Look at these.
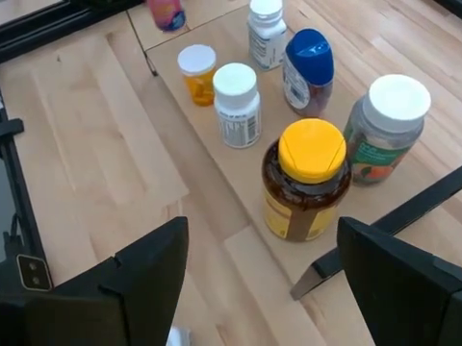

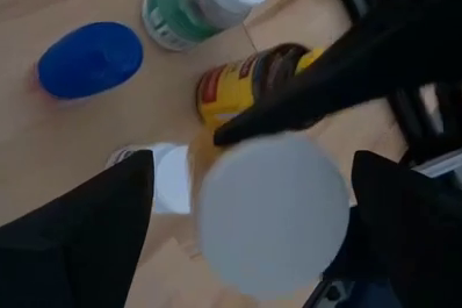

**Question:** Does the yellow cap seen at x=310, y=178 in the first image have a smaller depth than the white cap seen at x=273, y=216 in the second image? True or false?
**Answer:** false

